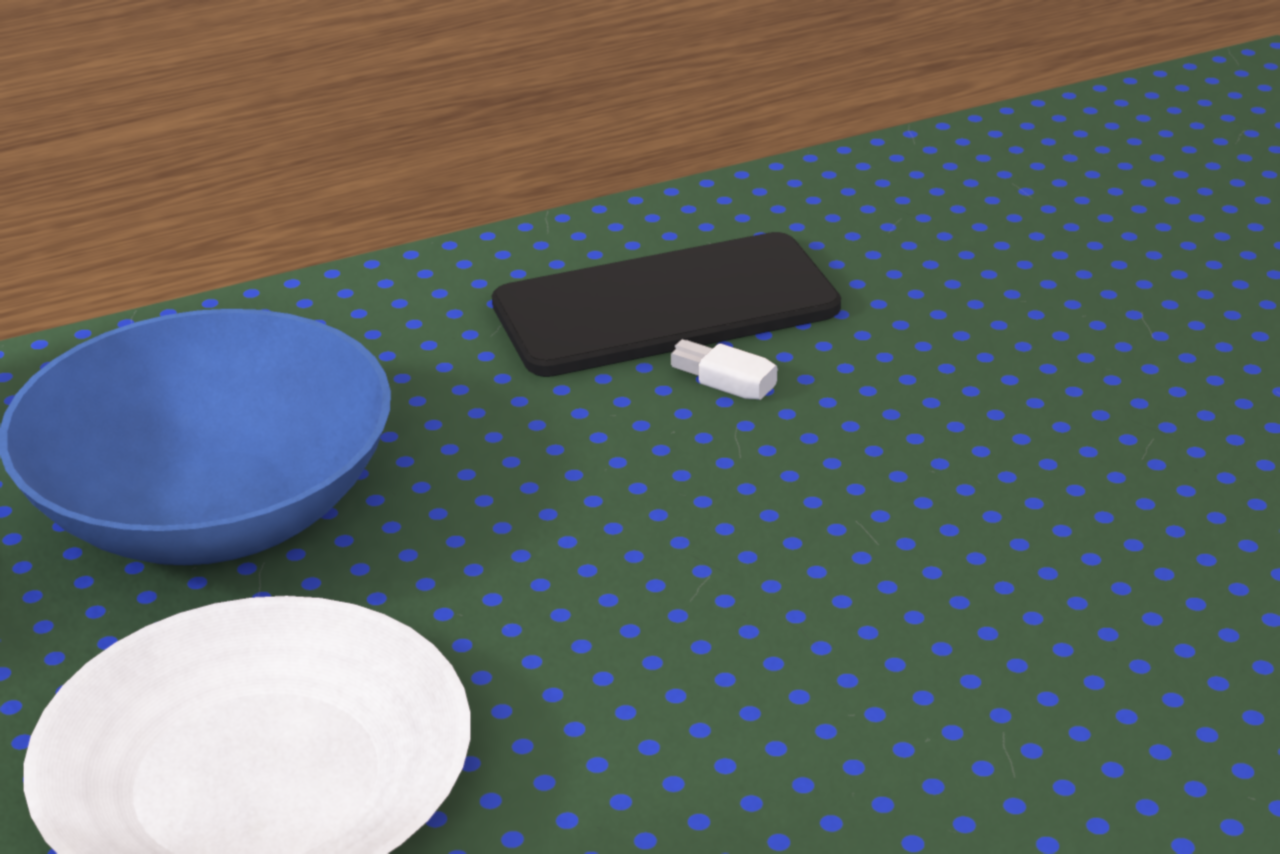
Please tell me the depth of the plug at (727, 369) as seen from the camera.
=> It's 86.5 centimetres away.
Is it the case that the phone at (663, 303) is closer to the camera than the plate at (250, 735)?
=> no
I'd like to know which is nearer the camera: the spot at pixel (1109, 57) or the bowl at (197, 433).
=> It looks like the bowl at (197, 433) is nearer.
Camera-to-spot at pixel (1168, 53) range?
=> Around 265.5 centimetres.
Can you tell how far the spot at pixel (228, 374) is from the camera?
=> Somewhere near 85.0 centimetres.
Which is farther out, the spot at pixel (813, 89) or the spot at pixel (393, 373)?
=> I think the spot at pixel (813, 89).
